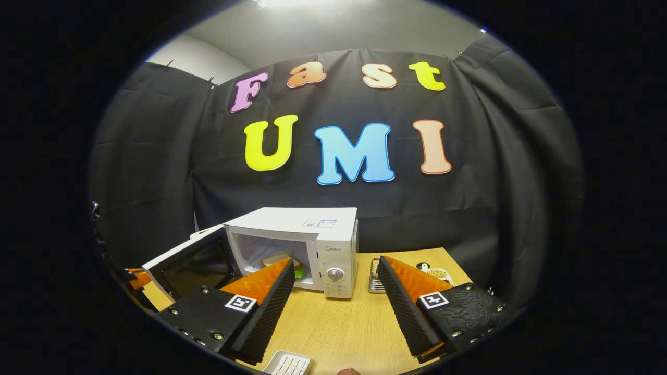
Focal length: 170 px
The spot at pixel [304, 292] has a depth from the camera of forty-one centimetres.
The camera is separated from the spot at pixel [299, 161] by seventy-six centimetres.
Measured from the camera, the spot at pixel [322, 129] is seventy-three centimetres away.
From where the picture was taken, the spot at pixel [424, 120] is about sixty-five centimetres away.
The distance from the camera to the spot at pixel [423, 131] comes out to sixty-six centimetres.
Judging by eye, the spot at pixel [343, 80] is seventy centimetres from the camera.
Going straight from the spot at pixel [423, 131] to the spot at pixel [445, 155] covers sixteen centimetres.
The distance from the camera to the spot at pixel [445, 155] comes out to sixty-four centimetres.
